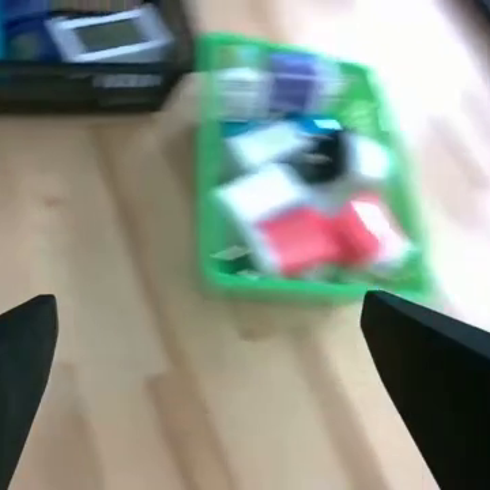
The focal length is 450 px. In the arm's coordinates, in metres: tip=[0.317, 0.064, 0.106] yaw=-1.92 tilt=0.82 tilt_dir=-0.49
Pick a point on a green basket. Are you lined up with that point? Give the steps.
Green basket: at (355, 106)
Where the gripper would land if it went straight down: (164, 387)
Offset right in the picture ≈ 0.113 m
Offset up in the picture ≈ 0.166 m
Picture right, in the arm's axes = (cos(yaw), sin(yaw)) = (cos(-1.92), sin(-1.92)) = (-0.342, -0.940)
Picture up, in the arm's axes = (-sin(yaw), cos(yaw)) = (0.940, -0.342)
Move = offset right * picture right + offset up * picture up = 0.113 * (-0.342, -0.940) + 0.166 * (0.940, -0.342) = (0.117, -0.163) m
New position = tip + move = (0.317, 0.064) + (0.117, -0.163) = (0.434, -0.099) m
Length of the move = sqrt(0.117^2 + (-0.163)^2) = 0.201 m
Lined up (within 0.02 m)? 0.201 >= 0.02, so no
